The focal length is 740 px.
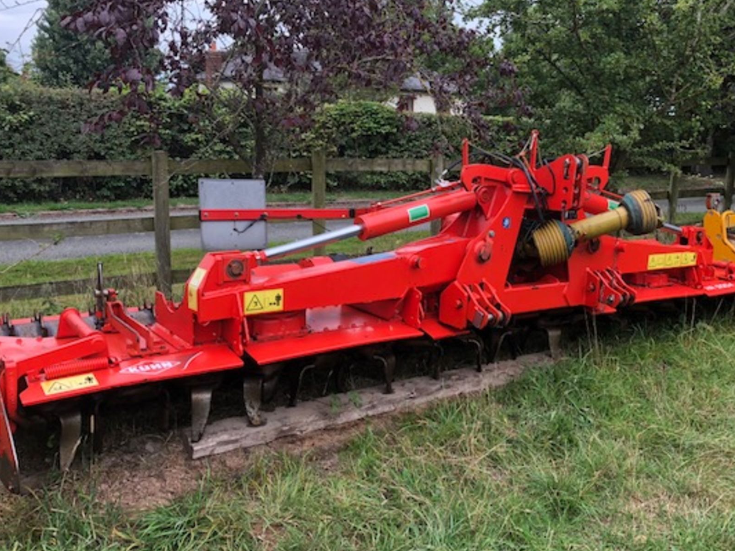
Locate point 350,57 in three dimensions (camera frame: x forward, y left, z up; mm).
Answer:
(5129, 118, 1524)

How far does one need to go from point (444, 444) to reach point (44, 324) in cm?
229

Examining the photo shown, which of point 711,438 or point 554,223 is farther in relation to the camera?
point 554,223

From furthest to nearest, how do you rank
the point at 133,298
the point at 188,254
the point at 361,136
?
the point at 361,136
the point at 188,254
the point at 133,298

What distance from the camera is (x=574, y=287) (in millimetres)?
4654

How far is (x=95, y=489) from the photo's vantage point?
3.18 meters

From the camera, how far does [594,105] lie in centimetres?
719

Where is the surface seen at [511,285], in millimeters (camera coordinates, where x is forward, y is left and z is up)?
(4652, -914, -63)

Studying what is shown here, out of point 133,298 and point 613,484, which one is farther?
point 133,298

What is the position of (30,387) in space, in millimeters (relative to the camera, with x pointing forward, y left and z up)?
(3029, 1364, -453)

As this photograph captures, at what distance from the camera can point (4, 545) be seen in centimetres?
283

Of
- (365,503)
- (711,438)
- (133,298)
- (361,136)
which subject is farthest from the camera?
(361,136)

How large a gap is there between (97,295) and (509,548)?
248 centimetres

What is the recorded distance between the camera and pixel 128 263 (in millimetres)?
7781

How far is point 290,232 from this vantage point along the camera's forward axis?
12.8 meters

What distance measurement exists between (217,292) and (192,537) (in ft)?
3.64

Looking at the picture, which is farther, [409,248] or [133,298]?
[133,298]

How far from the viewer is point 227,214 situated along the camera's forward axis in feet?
14.1

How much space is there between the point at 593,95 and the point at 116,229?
463 cm

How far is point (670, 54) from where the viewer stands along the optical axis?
7016 millimetres

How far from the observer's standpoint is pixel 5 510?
3.05m

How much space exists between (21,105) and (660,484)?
1454cm

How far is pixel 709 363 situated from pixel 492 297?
1708 millimetres
